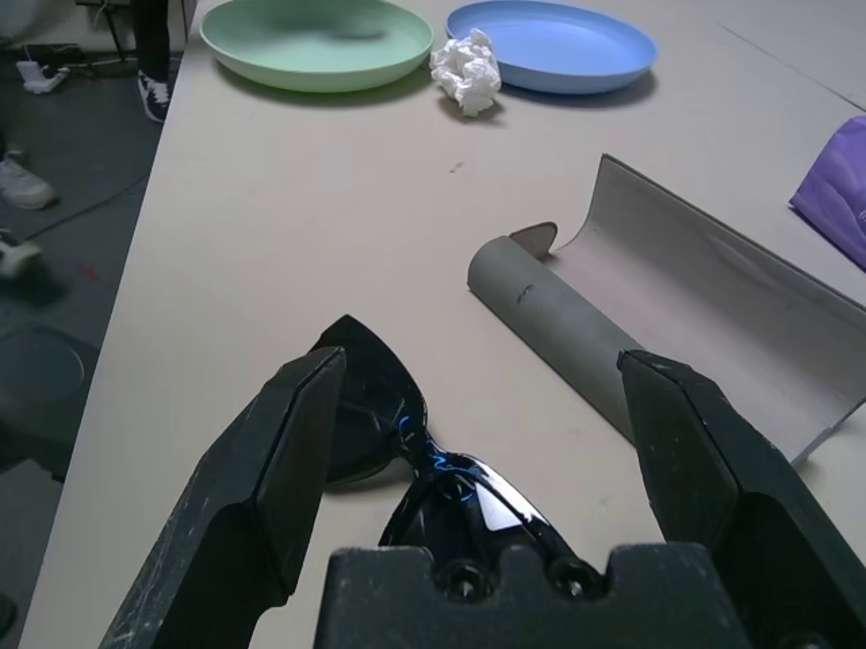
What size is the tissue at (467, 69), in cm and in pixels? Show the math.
Physical size ~ 5.9 cm
Edges: (448, 40), (492, 104)
Size in pixels = sqrt((492 - 448)**2 + (104 - 40)**2) = 78 px
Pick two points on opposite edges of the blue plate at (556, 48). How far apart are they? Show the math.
Physical size ~ 17.9 cm
Edges: (449, 34), (653, 62)
Size in pixels = sqrt((653 - 449)**2 + (62 - 34)**2) = 206 px
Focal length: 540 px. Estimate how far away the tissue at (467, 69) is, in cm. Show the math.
Depth = focal length * physical size / size in pixels = 540 * 5.9 / 78 = 40.8 cm
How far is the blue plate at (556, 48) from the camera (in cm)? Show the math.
Depth = focal length * physical size / size in pixels = 540 * 17.9 / 206 = 46.9 cm
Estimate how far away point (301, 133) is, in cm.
35.5
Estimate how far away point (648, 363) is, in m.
0.113
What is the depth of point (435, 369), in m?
0.226
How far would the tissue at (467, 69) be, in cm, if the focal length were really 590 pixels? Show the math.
Depth = focal length * physical size / size in pixels = 590 * 5.9 / 78 = 44.6 cm
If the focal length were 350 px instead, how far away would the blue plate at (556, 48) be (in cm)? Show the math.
Depth = focal length * physical size / size in pixels = 350 * 17.9 / 206 = 30.4 cm
